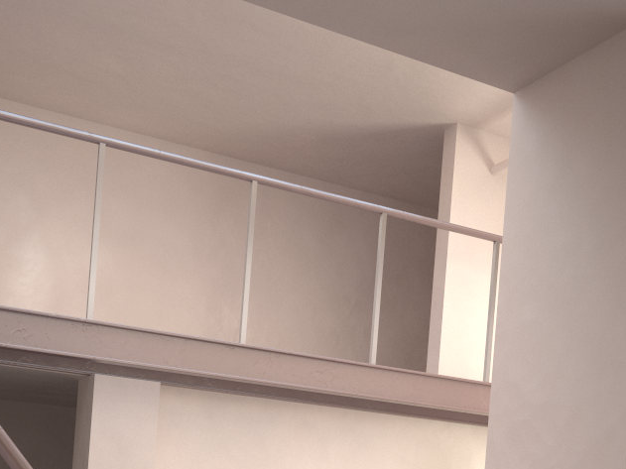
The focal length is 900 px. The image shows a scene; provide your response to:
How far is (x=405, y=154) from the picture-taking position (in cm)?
788

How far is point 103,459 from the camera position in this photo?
5.19 m

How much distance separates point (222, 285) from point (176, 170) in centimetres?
100

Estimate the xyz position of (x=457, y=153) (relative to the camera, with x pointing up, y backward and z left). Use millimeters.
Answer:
(571, -7178, -1079)

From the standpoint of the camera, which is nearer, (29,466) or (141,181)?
(29,466)

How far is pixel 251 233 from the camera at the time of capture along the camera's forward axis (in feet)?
17.6

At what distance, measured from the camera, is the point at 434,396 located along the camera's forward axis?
18.7 ft

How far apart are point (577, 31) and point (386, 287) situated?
6981 millimetres

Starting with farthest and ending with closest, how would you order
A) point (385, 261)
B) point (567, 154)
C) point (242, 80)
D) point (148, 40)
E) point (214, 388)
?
point (385, 261)
point (242, 80)
point (148, 40)
point (214, 388)
point (567, 154)

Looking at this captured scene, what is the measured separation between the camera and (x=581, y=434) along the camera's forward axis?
157 cm

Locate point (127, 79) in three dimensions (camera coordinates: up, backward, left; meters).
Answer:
(1.04, -7.01, 1.32)

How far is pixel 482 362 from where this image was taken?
6.90m

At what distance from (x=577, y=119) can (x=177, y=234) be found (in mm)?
6292

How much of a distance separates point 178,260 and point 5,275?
141 cm

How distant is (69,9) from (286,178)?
275 cm

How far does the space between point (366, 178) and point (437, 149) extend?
932 mm

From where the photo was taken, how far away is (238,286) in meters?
8.02

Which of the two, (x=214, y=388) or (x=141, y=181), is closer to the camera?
(x=214, y=388)

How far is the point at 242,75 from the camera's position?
680 centimetres

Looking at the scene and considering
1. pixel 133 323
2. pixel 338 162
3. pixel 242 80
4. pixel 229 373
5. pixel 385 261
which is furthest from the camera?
pixel 385 261

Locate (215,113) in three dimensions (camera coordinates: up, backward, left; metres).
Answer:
(0.87, -7.43, 0.74)

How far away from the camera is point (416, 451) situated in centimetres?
636
